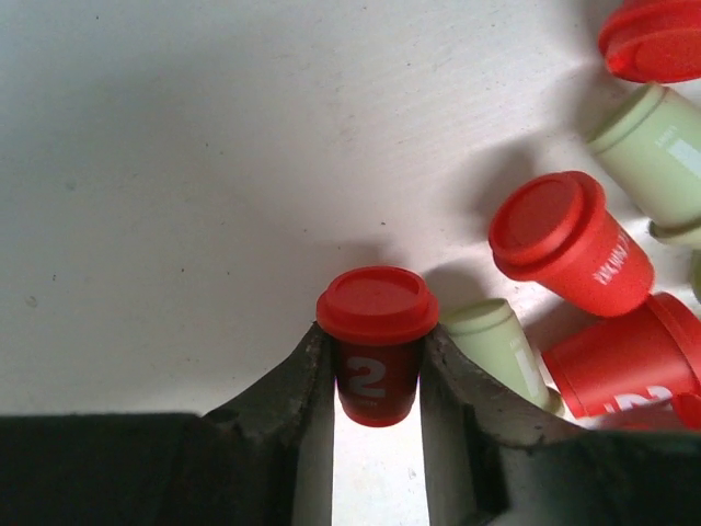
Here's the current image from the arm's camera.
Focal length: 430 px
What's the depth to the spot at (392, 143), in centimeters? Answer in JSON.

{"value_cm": 14.0}

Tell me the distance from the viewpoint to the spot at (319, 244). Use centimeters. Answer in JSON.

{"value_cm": 14.8}

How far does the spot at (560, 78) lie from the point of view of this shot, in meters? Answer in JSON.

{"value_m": 0.135}

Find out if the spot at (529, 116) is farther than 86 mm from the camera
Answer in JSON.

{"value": true}

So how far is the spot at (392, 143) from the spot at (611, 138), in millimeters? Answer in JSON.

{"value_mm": 64}

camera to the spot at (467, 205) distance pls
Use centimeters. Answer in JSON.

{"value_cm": 14.4}

